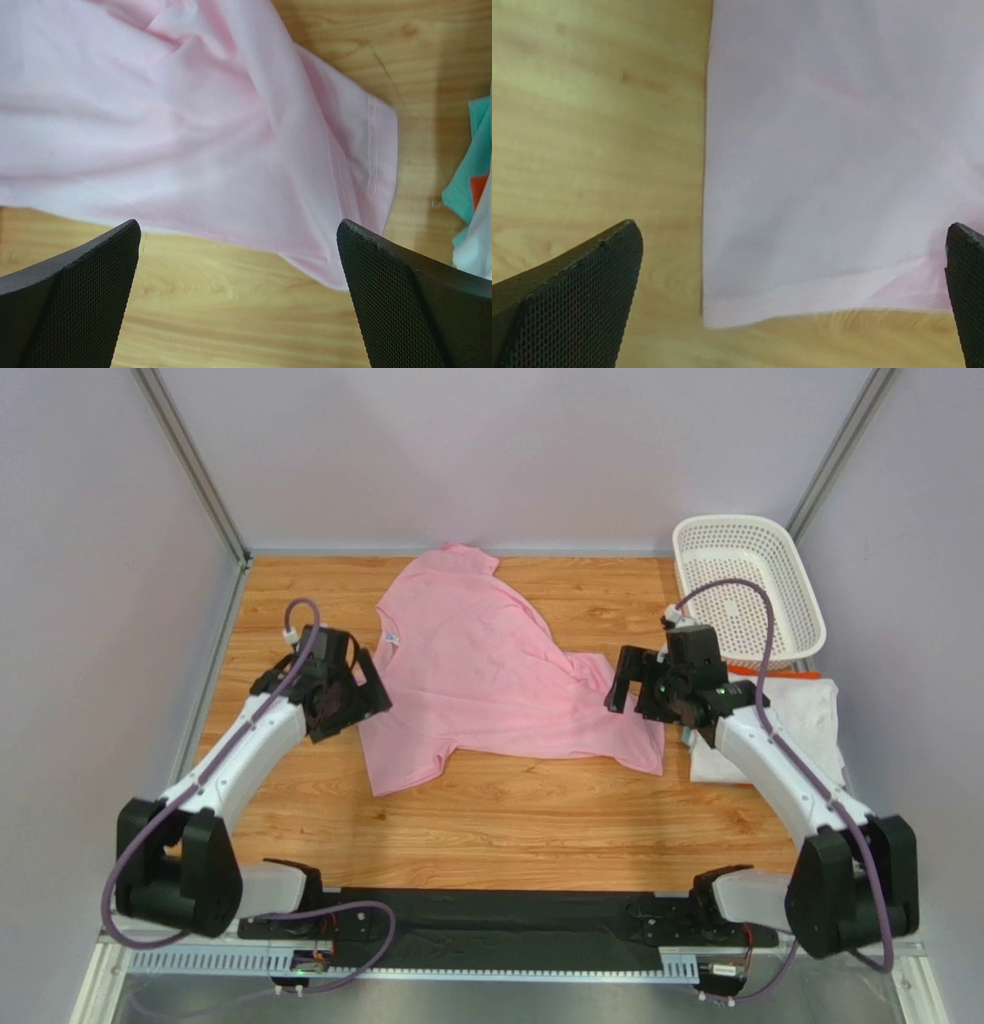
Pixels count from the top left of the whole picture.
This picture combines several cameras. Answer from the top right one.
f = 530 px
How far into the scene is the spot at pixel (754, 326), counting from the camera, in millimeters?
Depth: 270 millimeters.
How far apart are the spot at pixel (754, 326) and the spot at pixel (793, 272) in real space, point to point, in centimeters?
Approximately 3.5 centimeters.
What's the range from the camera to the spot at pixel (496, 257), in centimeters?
It's about 23.8 centimeters away.
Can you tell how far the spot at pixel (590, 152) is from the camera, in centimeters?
The camera is 22.5 centimeters from the spot at pixel (590, 152).
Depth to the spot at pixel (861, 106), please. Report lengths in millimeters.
Somewhere near 231 millimeters.
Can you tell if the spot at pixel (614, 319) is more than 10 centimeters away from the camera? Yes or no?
Yes.
